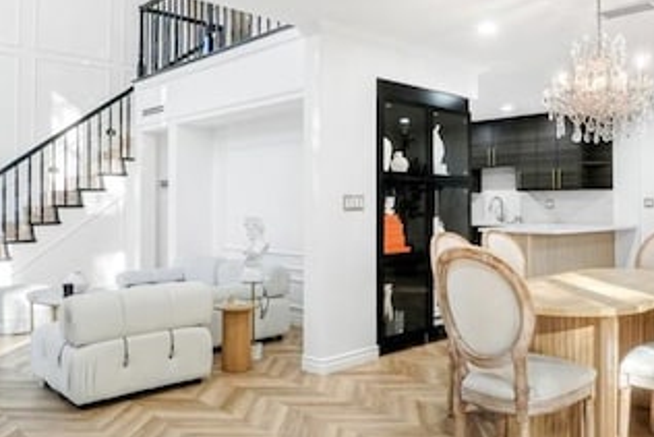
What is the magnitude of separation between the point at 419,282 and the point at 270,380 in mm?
1680

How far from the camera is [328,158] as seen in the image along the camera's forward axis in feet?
14.6

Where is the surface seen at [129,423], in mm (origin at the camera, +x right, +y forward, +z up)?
(-1108, 3500, -1167)

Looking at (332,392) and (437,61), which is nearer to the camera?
(332,392)

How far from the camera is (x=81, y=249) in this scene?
7.26m

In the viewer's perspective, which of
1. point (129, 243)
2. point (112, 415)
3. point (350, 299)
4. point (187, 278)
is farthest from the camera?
point (129, 243)

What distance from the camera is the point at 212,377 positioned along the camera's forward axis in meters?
4.33

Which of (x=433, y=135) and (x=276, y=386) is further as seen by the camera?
(x=433, y=135)

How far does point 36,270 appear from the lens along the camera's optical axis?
689cm

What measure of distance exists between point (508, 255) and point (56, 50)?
292 inches

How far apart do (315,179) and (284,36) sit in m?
1.65

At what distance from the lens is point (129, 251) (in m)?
7.58

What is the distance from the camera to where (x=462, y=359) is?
2.60m

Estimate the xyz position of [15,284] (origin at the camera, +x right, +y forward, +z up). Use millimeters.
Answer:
(-3305, 6691, -699)

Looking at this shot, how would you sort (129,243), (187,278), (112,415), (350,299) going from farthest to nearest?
(129,243), (187,278), (350,299), (112,415)

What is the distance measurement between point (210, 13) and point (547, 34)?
4.44m

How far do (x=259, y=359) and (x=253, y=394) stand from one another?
0.86 m

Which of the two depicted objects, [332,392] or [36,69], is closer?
[332,392]

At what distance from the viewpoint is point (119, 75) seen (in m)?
9.08

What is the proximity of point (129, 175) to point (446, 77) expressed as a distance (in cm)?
434

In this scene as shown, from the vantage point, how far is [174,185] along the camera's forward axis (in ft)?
22.6

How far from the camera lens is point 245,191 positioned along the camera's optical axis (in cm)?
692

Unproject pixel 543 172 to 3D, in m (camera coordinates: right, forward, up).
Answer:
(3.05, 7.78, 0.64)
